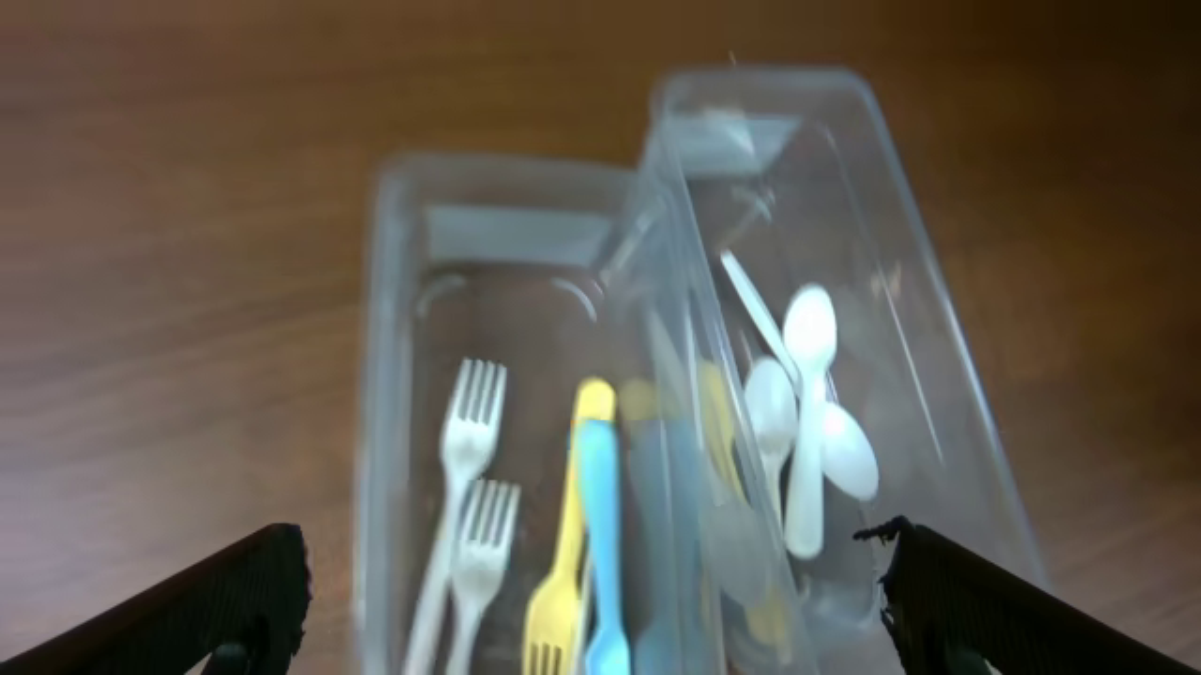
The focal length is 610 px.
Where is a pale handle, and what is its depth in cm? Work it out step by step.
Position in the image: (802, 516)
Edges: (803, 559), (806, 375)
Span in the image = √((806 − 803)² + (559 − 375)²) = 184 px
True span ≈ 10.6 cm
Depth = focal length × true span / span in the image = 610 × 10.6 / 184 = 35.1 cm
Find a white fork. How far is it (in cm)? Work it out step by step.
Position in the image: (490, 516)
Edges: (451, 572), (500, 583)
Span in the image = √((500 − 451)² + (583 − 572)²) = 50 px
True span ≈ 2.5 cm
Depth = focal length × true span / span in the image = 610 × 2.5 / 50 = 30.5 cm
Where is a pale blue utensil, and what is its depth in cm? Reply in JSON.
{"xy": [603, 546], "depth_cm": 31.1}
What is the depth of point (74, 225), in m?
0.304
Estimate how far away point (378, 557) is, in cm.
29.8
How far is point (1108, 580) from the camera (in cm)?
40.4
